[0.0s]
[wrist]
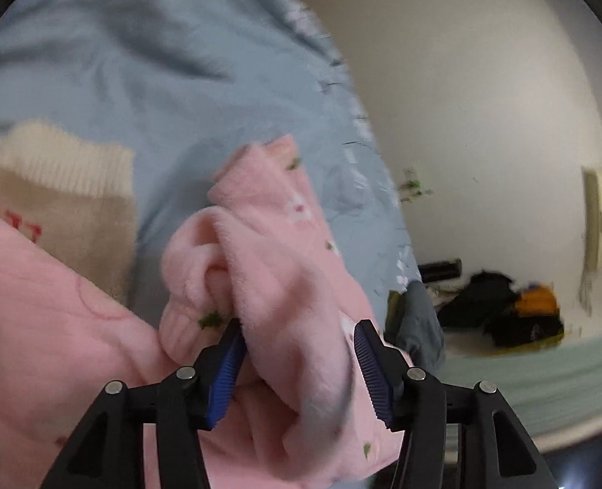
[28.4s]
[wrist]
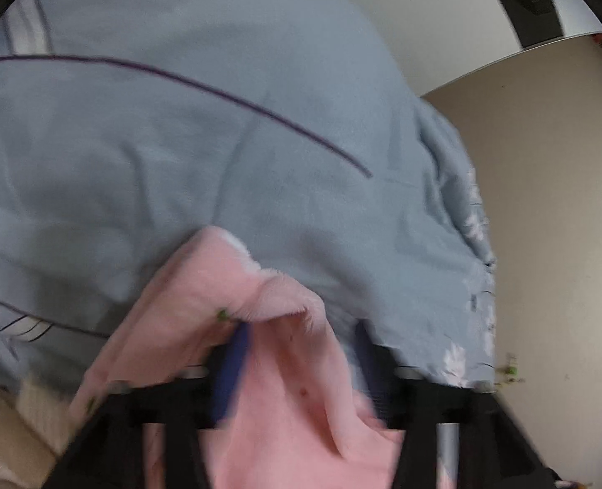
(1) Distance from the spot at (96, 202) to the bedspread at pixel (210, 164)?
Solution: 5.7 centimetres
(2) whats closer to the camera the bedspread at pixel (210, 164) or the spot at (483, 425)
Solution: The spot at (483, 425)
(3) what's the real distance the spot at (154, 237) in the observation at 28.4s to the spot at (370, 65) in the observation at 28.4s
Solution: 14.5 centimetres
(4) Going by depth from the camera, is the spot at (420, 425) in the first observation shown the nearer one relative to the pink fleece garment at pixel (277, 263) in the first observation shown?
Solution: Yep
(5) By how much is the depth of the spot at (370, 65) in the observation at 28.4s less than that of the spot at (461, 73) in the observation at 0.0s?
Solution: 104.4 centimetres
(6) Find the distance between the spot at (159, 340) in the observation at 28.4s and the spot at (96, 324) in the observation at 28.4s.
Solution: 6.2 centimetres
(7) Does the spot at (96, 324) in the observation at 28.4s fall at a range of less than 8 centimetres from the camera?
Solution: Nope
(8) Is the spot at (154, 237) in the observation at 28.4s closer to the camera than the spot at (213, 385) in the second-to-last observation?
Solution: Nope
